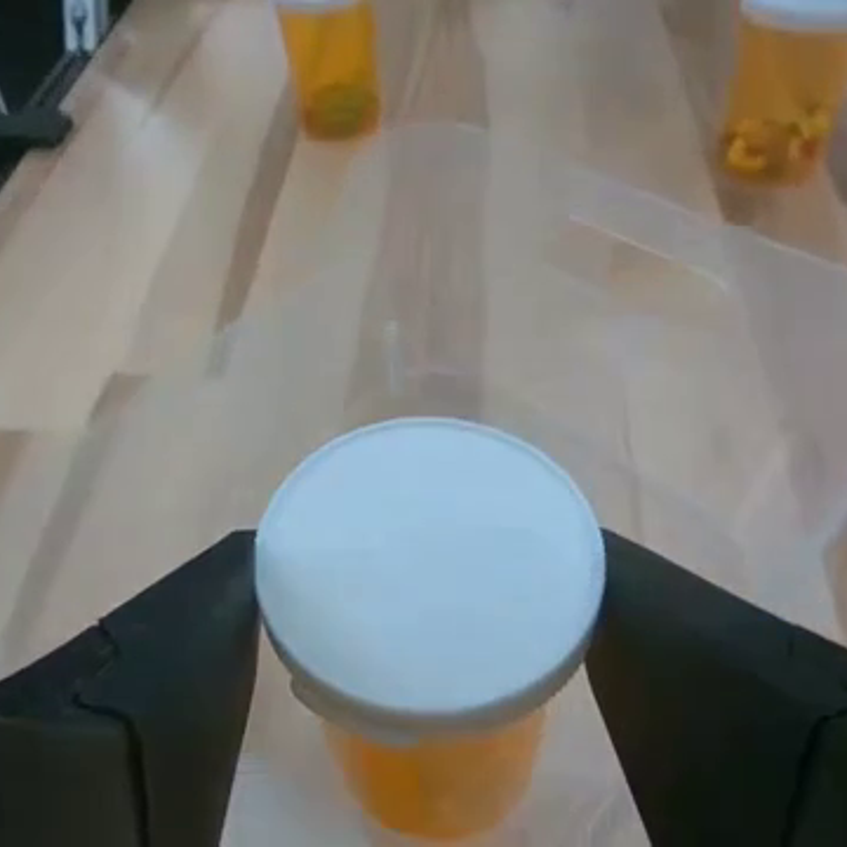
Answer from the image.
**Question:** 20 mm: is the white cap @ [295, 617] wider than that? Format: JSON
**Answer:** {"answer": true}

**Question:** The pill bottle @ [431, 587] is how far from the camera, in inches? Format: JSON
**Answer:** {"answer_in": 3.6}

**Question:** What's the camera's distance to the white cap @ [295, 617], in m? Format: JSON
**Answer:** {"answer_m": 0.090}

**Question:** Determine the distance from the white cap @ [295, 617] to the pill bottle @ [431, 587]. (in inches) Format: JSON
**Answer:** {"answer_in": 0.6}

